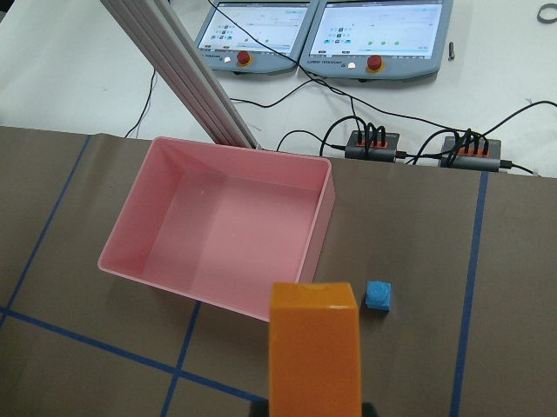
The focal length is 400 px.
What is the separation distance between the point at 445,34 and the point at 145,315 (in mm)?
787

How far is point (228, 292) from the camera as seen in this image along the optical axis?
651mm

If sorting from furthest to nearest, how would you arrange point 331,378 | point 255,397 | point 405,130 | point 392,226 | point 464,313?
point 405,130, point 392,226, point 255,397, point 464,313, point 331,378

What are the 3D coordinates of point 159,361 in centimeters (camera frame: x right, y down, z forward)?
(-19.1, 24.7, 64.1)

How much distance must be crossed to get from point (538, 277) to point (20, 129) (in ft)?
3.64

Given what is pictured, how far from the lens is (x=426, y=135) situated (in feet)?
2.54

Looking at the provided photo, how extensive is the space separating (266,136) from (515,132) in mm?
483

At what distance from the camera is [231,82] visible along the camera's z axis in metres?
0.98

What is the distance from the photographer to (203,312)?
65.2 cm

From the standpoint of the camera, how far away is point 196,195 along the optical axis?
744 millimetres

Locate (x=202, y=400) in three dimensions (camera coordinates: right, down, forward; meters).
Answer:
(-0.115, 0.288, 0.598)

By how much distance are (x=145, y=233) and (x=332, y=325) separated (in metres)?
0.62

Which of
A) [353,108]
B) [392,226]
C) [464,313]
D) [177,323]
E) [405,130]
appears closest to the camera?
[464,313]

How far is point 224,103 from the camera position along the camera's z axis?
1.954 ft

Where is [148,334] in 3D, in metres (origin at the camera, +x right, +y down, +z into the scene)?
(-0.217, 0.210, 0.666)

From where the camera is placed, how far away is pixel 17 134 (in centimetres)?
97.6

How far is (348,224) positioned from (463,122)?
1.075 feet

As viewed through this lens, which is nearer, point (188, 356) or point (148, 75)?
point (188, 356)

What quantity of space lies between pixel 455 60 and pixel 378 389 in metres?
0.66

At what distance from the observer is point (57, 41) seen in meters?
1.28

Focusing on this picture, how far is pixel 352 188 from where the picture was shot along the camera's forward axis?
661 mm

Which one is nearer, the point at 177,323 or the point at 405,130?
the point at 177,323

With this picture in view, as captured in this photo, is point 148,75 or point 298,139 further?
point 148,75
